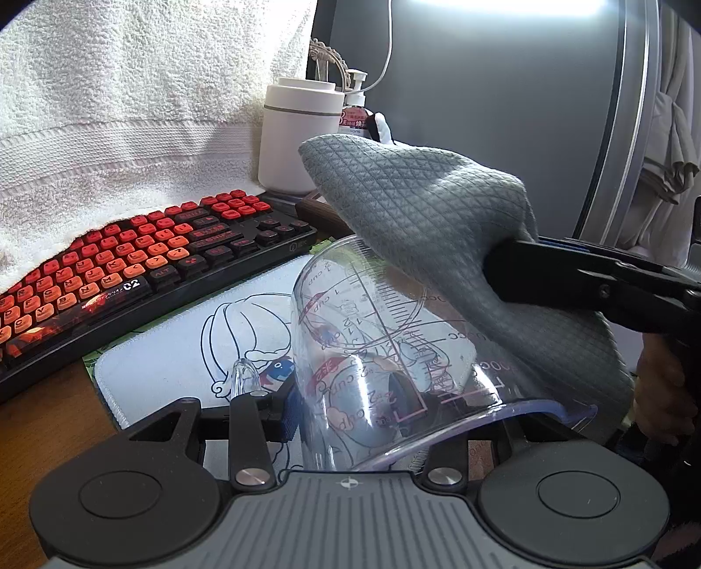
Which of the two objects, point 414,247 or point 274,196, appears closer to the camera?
point 414,247

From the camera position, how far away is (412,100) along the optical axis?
2405mm

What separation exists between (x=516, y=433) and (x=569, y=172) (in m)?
2.370

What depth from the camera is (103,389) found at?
13.8 cm

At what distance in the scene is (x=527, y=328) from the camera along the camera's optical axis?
0.295 ft

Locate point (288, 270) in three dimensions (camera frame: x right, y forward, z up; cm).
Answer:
(-5.3, 26.4, 2.8)

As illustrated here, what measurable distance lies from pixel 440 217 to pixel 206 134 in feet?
1.075

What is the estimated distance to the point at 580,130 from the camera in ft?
5.004

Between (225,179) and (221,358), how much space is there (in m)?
0.268

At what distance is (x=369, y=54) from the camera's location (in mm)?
2515

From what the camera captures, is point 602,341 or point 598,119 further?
point 598,119

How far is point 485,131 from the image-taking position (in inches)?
81.00

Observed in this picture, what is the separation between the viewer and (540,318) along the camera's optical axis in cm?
9.0

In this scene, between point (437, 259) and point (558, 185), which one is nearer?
point (437, 259)

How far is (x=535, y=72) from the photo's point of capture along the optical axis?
156.2 centimetres

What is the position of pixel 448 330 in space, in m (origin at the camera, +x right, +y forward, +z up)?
(0.029, 0.095, -0.008)

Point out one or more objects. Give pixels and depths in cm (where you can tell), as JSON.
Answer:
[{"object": "clear measuring cup", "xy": [377, 350]}, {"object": "keyboard", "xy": [145, 267], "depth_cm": 19.9}, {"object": "white towel", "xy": [132, 101], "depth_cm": 20.6}, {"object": "white canister", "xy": [298, 136]}, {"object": "wooden tabletop", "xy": [40, 433]}, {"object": "printed mat", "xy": [184, 350], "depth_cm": 17.5}]

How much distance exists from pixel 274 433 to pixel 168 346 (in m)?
0.123
